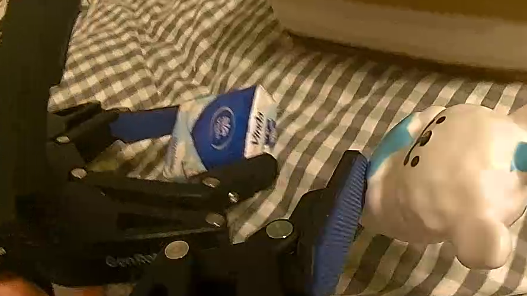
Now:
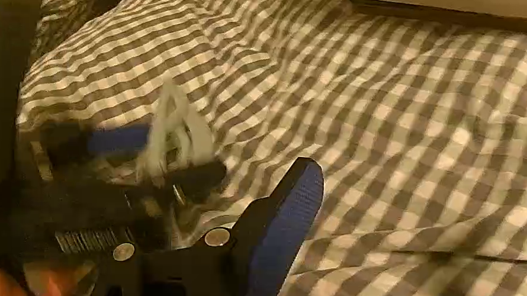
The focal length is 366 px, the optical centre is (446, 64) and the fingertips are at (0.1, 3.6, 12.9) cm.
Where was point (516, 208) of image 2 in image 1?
[444, 280]
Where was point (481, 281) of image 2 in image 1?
out of view
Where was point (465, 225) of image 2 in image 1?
[392, 295]
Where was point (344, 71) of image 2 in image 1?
[280, 115]
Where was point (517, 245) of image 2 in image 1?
out of view
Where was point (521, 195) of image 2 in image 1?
[450, 264]
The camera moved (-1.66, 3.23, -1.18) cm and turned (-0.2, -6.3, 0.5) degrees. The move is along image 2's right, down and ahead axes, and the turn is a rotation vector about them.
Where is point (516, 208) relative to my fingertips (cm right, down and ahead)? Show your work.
In image 1: (444, 280)
Lens distortion: too large to triangulate
Estimated depth ≈ 16.3 cm
Right of the camera ≈ 3.3 cm
Down from the camera ≈ 6.8 cm
From the fingertips = (right, down, depth) − fingertips = (3.3, 6.8, 16.3) − (0.1, 3.6, 12.9) = (3.2, 3.2, 3.4) cm
Between the fingers? no
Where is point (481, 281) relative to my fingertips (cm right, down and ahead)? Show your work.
In image 1: out of view, so can't triangulate
Estimated depth ≈ 14.6 cm
Right of the camera ≈ 1.6 cm
Down from the camera ≈ 9.9 cm
From the fingertips = (right, down, depth) − fingertips = (1.6, 9.9, 14.6) − (0.1, 3.6, 12.9) = (1.5, 6.3, 1.7) cm
Between the fingers? no
